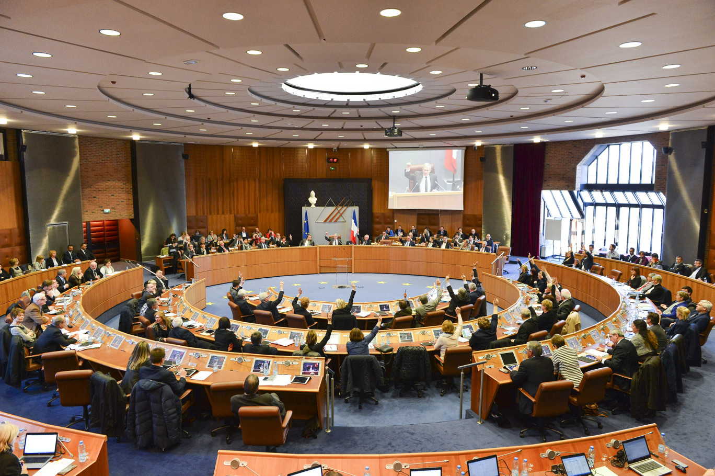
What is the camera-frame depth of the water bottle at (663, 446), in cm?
390.0
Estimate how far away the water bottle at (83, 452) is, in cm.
400.4
